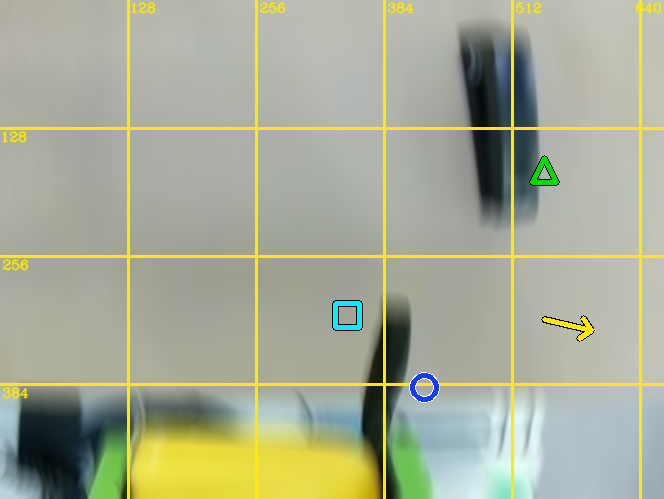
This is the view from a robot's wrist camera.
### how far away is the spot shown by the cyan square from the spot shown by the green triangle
Looks like 17.5 cm.

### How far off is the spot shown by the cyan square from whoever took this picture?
Somewhere near 45.4 cm.

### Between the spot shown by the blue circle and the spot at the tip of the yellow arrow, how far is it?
That's roughly 14.1 cm.

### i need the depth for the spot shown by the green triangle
It's 45.0 cm away.

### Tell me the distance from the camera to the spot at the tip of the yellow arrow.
Its depth is about 48.3 cm.

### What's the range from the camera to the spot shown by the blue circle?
47.4 cm from the camera.

